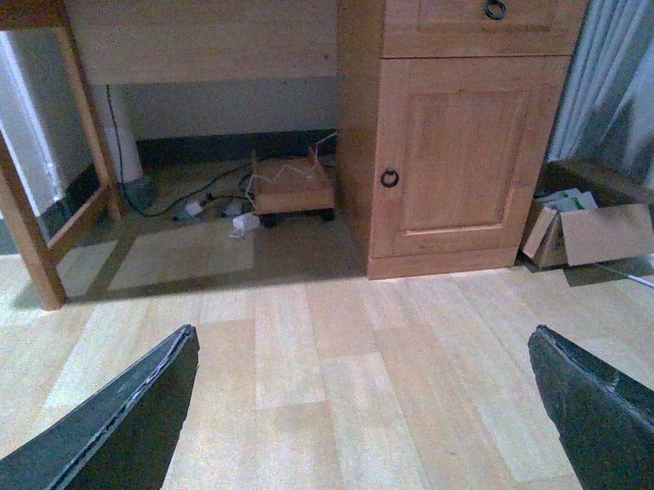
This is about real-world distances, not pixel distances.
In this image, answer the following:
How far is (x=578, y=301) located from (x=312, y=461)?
727 millimetres

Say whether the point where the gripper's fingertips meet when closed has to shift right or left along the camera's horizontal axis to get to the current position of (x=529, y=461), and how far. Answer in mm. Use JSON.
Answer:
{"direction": "right", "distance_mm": 314}

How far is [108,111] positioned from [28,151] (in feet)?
0.96

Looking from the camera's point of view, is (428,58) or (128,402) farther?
(428,58)

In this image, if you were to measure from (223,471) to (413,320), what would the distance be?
49.8 cm

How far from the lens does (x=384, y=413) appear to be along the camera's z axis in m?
0.72

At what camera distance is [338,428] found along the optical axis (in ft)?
2.28

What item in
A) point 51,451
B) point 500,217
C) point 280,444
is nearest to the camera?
point 51,451

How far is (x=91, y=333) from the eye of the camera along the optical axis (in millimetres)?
905

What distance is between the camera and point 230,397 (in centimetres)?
75.3

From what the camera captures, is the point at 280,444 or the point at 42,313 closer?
the point at 280,444

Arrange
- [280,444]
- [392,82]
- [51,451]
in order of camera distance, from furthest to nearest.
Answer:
1. [392,82]
2. [280,444]
3. [51,451]

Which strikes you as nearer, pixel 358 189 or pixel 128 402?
pixel 128 402

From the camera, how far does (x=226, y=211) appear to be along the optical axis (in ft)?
4.56

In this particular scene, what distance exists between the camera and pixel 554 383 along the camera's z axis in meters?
0.09

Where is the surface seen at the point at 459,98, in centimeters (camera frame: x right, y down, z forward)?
(28.6, -32.9, 87.9)

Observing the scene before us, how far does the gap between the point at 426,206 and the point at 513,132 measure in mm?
260

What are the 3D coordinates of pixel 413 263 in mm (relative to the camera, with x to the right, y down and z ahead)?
(227, 37, 1076)

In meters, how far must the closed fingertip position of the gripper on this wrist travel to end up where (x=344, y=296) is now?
0.90

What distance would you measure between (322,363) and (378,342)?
132mm

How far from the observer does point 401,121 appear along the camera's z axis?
88.7 cm

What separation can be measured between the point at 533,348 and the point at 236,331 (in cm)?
85.6

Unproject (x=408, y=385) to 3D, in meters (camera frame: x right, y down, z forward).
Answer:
(0.154, 0.258, 0.772)

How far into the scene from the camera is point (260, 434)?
687mm

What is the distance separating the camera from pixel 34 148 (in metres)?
1.08

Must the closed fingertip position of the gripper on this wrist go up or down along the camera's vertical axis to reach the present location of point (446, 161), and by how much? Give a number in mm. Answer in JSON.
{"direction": "up", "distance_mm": 229}

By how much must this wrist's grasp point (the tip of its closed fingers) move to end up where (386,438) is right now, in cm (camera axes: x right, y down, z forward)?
(9.2, 29.5, 58.0)
